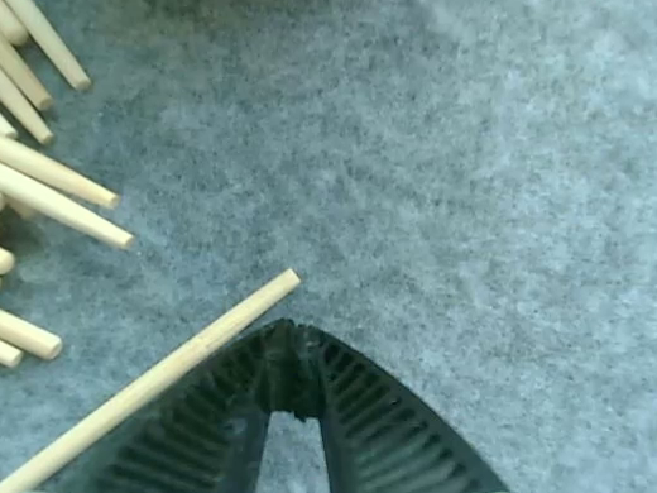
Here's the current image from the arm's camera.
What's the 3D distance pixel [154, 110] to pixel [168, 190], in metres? 0.021 metres
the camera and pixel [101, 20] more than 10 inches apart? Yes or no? No
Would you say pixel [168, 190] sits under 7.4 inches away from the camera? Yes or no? Yes
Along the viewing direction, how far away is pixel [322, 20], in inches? 6.0 inches
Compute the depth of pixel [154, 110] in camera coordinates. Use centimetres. 14.7 centimetres
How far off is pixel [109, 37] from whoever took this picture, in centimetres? 14.9 centimetres
